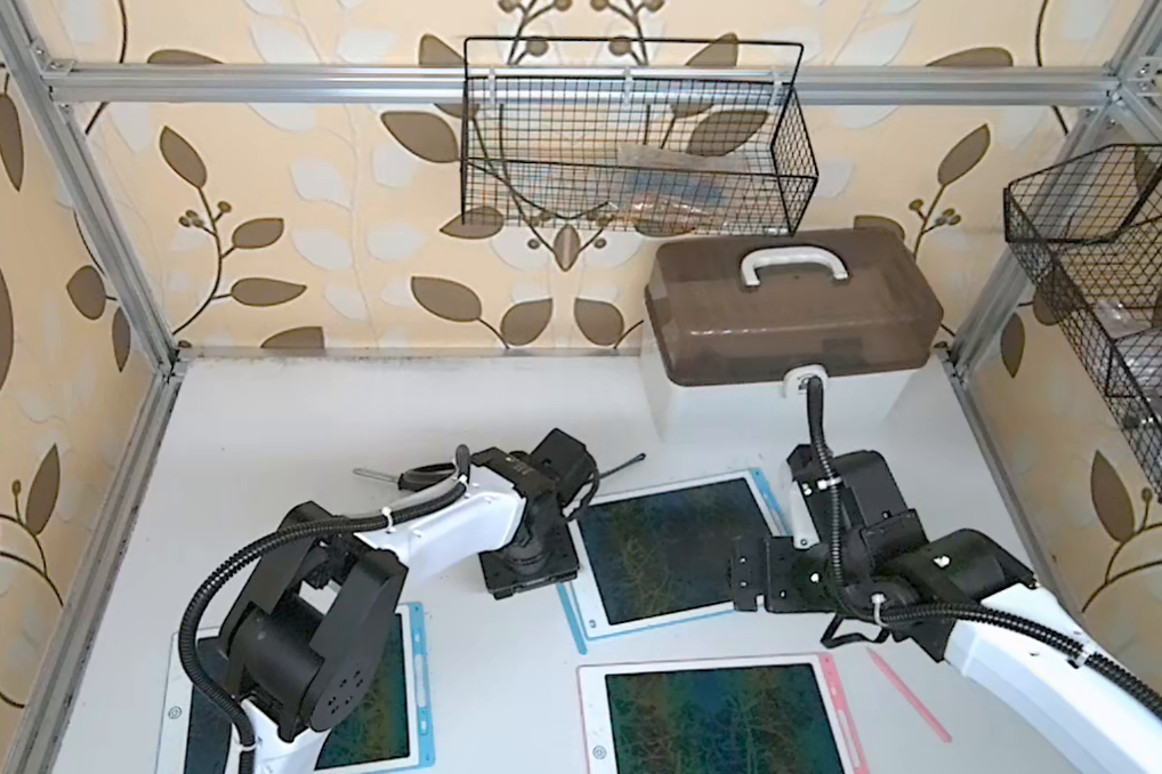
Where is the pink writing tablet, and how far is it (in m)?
(769, 756), 0.867 m
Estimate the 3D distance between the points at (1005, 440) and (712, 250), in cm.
52.0
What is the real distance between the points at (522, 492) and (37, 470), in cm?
61.7
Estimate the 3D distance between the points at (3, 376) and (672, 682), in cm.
79.7
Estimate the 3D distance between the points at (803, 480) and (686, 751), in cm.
37.0
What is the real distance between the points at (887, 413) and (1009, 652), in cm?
65.5
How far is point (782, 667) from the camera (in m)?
0.929
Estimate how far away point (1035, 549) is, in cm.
107.9
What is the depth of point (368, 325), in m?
1.237
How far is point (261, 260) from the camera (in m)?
1.138
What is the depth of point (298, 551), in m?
0.557
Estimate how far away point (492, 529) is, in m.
0.679
